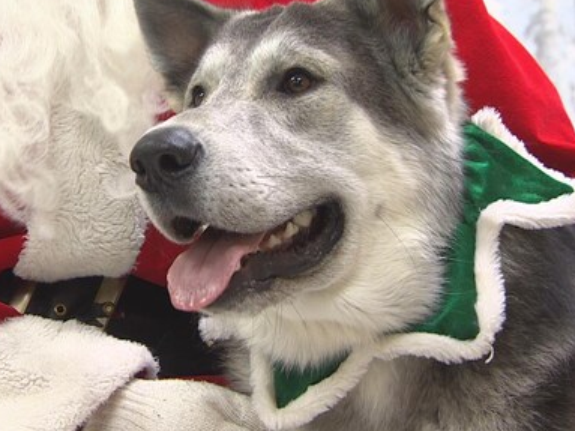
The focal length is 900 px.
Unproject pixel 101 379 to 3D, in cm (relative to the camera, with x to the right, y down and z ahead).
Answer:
(-26, 23, 125)

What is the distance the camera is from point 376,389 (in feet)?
4.05

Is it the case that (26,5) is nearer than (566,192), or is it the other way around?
(566,192)

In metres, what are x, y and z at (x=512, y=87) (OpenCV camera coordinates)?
(0.41, -0.23, 1.64)

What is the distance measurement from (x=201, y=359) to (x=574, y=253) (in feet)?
2.10

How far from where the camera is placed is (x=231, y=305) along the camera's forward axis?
3.63 ft

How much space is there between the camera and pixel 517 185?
3.94 ft

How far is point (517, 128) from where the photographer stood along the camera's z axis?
163 centimetres

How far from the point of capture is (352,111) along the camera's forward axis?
1.21 meters

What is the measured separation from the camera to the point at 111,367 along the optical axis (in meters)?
1.26

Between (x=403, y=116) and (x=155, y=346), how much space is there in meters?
0.59

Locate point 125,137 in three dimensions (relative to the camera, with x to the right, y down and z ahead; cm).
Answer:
(-24, -12, 134)

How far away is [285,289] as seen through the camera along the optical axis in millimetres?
1129

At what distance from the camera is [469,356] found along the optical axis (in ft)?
3.72

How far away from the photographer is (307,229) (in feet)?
3.85

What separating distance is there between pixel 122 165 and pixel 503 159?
0.56 m

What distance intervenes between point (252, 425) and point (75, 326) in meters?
0.31

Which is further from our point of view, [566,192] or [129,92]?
[129,92]

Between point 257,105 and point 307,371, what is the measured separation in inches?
14.5

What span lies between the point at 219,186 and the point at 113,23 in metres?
0.52
